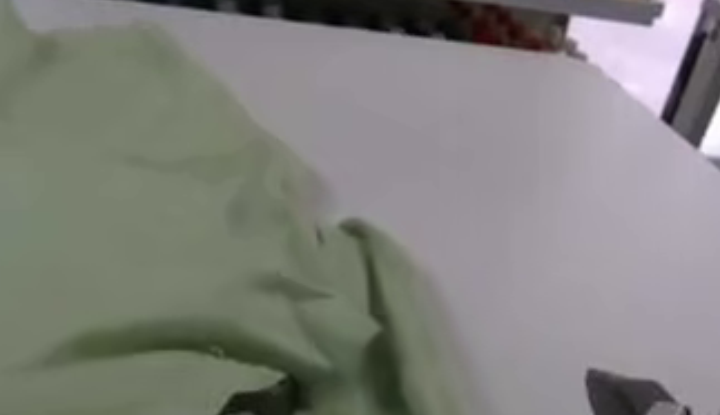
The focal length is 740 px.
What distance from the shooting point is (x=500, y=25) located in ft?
4.481

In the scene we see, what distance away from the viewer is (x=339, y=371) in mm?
251

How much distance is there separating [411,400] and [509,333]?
0.066 meters

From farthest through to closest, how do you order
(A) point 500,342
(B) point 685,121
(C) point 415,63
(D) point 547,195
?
(B) point 685,121, (C) point 415,63, (D) point 547,195, (A) point 500,342

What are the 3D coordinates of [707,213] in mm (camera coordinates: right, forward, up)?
(206, 420, -3)

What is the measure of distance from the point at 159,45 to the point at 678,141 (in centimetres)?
35.3

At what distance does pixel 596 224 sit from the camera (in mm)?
381

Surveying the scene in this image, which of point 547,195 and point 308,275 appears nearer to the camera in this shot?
point 308,275

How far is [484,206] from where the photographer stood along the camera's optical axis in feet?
1.236

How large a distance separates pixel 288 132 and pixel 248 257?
127mm

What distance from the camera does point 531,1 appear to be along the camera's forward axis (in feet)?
3.754

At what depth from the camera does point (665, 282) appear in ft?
1.132

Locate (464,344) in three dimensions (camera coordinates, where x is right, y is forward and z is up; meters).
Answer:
(0.041, 0.282, -0.053)

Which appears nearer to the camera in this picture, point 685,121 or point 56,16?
point 56,16

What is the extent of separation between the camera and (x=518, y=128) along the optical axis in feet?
1.547

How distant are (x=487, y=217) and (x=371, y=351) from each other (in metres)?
0.130

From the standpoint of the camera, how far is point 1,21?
448mm

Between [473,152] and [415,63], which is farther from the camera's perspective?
[415,63]

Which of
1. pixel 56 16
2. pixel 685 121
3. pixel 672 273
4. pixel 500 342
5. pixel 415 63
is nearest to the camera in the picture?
pixel 500 342

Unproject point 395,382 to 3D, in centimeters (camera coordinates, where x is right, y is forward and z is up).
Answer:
(1.3, 25.4, -6.1)

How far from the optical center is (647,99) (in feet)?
6.335

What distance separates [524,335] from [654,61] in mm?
1791

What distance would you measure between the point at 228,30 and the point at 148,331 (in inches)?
12.34
